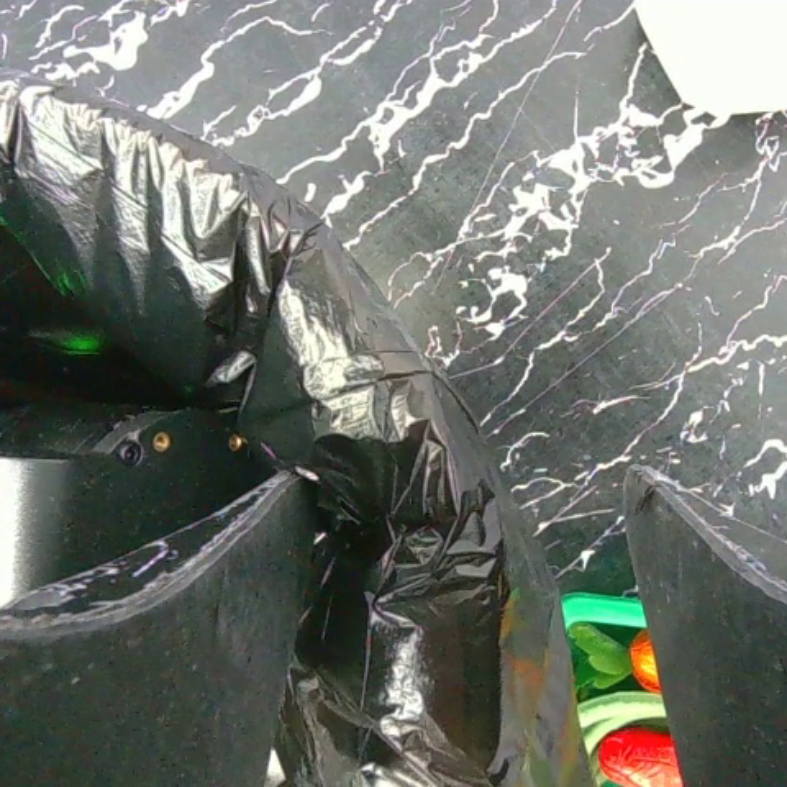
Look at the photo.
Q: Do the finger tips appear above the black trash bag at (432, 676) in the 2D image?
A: yes
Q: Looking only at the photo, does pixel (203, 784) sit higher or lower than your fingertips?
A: lower
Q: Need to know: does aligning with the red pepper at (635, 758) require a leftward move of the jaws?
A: no
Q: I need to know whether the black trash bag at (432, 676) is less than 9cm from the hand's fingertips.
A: yes
